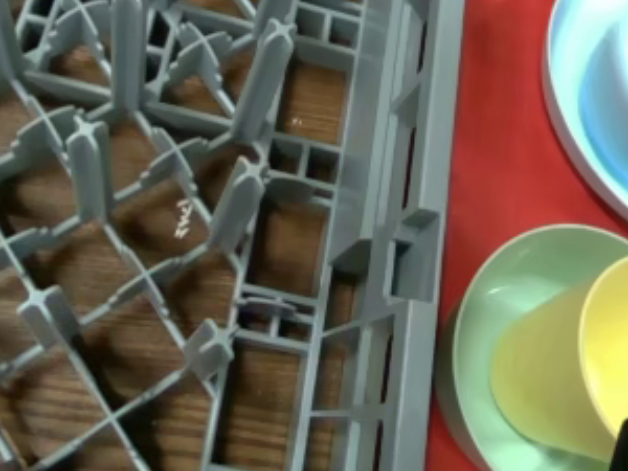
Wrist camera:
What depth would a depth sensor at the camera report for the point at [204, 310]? 0.285 m
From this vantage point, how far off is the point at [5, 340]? 0.262 m
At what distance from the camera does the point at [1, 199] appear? 0.278 m
